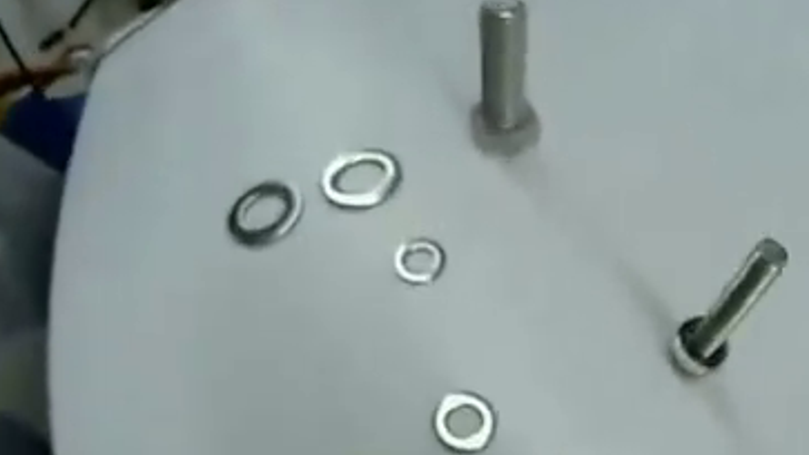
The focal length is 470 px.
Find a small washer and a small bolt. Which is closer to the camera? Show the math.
Small washer: at (464, 422), depth ≈ 13.6 cm
Small bolt: at (732, 304), depth ≈ 11.0 cm
Depths: 11.0 < 13.6
Answer: small bolt
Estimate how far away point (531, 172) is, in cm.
19.1
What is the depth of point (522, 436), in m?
0.13
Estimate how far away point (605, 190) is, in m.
0.18
